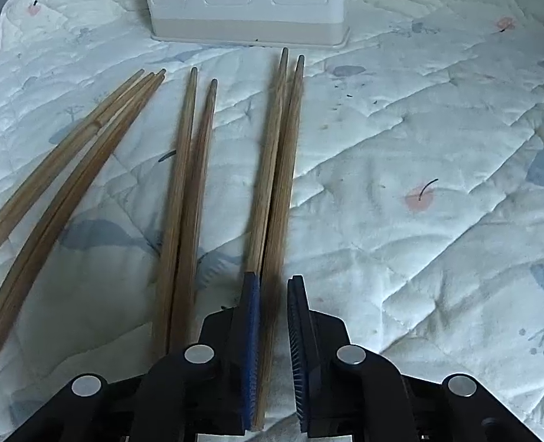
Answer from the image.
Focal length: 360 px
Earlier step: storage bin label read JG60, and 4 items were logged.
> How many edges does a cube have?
A cube has 12 edges.
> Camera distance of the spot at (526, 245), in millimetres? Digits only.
137
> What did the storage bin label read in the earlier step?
The storage bin label read JG60.
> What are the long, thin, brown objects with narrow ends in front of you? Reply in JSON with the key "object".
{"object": "wooden sticks"}
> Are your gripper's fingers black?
Yes, they are black.
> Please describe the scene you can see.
Several thin brown wooden sticks lie on a pale quilted cloth with a faint printed pattern. Part of a white object is visible at the top of the view. My black gripper reaches in from the bottom, with its fingers around one of the sticks.
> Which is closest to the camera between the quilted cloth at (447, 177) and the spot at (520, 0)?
quilted cloth at (447, 177)
